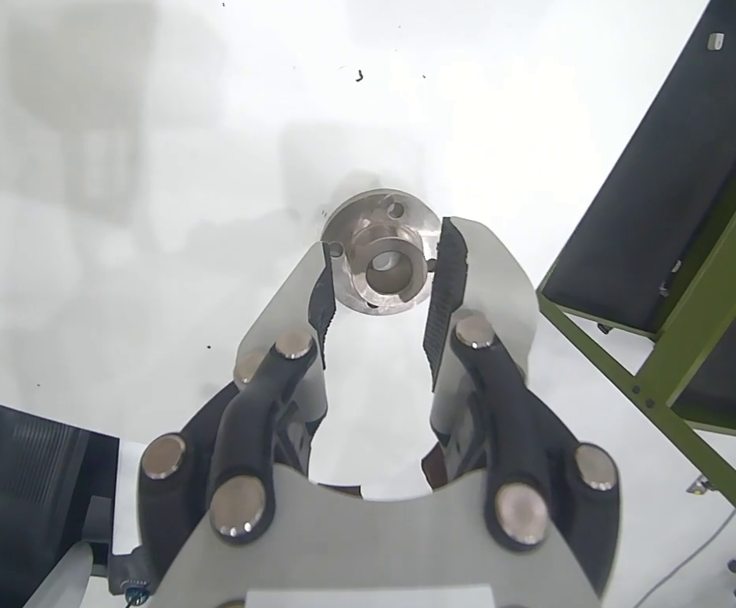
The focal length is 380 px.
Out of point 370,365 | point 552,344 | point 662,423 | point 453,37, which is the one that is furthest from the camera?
point 552,344

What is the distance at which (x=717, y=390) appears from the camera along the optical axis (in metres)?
0.511

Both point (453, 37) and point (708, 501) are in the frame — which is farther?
point (708, 501)

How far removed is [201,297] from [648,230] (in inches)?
33.48

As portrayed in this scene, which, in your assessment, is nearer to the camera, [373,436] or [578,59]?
[578,59]

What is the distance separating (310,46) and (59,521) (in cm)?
75.9

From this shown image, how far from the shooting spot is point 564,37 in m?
0.127

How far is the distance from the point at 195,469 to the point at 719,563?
8.150 feet

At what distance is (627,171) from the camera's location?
65.4 centimetres

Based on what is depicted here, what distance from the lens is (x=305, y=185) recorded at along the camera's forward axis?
149 mm

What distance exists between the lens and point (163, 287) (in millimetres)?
166

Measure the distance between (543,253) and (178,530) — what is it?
167 millimetres

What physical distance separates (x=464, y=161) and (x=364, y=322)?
0.087 meters

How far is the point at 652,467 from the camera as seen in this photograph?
1221 millimetres

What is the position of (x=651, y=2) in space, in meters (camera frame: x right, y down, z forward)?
(0.114, -0.120, 0.121)

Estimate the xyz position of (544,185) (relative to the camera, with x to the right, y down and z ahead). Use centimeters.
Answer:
(7.8, -5.2, 15.7)

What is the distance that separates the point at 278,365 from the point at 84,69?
0.131 m

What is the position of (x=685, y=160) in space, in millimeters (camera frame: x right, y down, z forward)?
(631, -277, 652)

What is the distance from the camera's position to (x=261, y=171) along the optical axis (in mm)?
145

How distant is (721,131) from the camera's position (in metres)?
0.630

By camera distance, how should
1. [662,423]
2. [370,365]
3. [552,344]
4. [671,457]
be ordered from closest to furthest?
[370,365] → [662,423] → [552,344] → [671,457]

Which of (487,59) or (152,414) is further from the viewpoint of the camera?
(152,414)

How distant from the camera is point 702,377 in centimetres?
49.6
